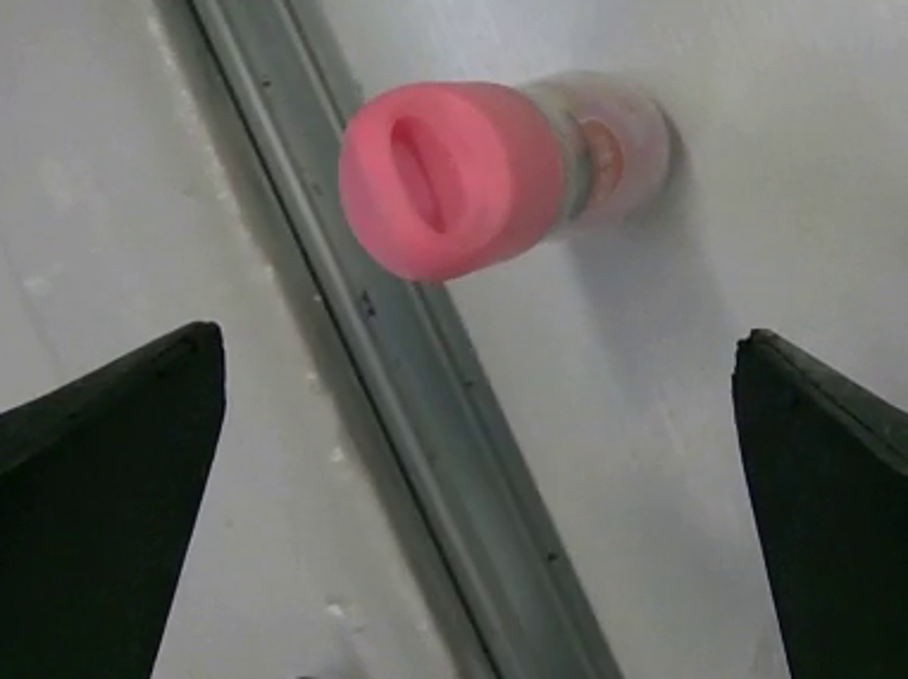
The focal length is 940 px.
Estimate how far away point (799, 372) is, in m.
0.120
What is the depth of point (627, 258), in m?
0.306
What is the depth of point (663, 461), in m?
0.310
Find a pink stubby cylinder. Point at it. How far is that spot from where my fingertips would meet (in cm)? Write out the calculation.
Where the fingertips would meet: at (475, 347), depth: about 14.9 cm
Pink stubby cylinder: at (456, 172), depth: about 18.6 cm
Forward = object depth - fingertip depth = 18.6 - 14.9 = 3.7 cm
Right of the fingertips: about -0.5 cm
Down from the fingertips: about -3.0 cm
Total distance = sqrt(forward^2 + right^2 + down^2) = sqrt(3.7^2 + (-0.5)^2 + (-3.0)^2) = 4.8 cm
